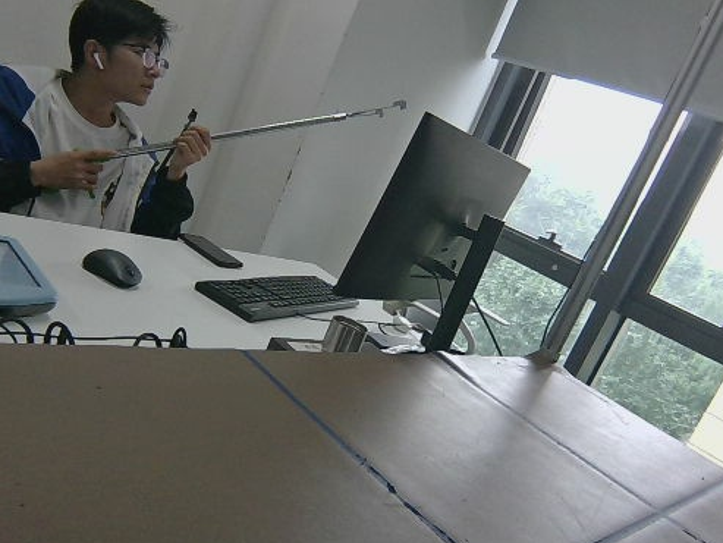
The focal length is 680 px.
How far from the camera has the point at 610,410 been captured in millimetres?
1245

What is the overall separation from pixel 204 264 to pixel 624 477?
0.896 metres

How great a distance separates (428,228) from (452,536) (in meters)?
0.662

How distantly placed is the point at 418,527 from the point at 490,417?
0.368m

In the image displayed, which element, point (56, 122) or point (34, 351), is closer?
point (34, 351)

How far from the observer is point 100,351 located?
661 mm

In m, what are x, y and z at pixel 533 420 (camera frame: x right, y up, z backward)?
(0.252, -0.219, -1.006)

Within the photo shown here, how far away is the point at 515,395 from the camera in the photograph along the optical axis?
1.081 meters

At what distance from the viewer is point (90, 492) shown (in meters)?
0.460

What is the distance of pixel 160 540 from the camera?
0.444 metres

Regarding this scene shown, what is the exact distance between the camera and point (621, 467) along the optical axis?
965 millimetres

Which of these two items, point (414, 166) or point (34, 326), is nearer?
point (34, 326)

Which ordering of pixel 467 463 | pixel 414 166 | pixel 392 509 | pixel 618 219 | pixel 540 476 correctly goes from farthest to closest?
1. pixel 618 219
2. pixel 414 166
3. pixel 540 476
4. pixel 467 463
5. pixel 392 509

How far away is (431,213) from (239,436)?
0.654m

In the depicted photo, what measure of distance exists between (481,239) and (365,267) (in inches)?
9.71

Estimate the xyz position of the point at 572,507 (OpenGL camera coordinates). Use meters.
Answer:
(0.236, -0.264, -0.766)

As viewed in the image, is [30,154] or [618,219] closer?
[618,219]

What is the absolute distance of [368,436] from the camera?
28.55 inches

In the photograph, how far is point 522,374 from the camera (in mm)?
1232

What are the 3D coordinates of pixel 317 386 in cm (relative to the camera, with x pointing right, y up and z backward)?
(-5.2, -13.6, -79.9)

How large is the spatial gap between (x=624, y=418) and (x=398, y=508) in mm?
748

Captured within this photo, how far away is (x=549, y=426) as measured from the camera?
100.6 cm

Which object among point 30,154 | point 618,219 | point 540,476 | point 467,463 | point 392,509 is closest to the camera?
point 392,509
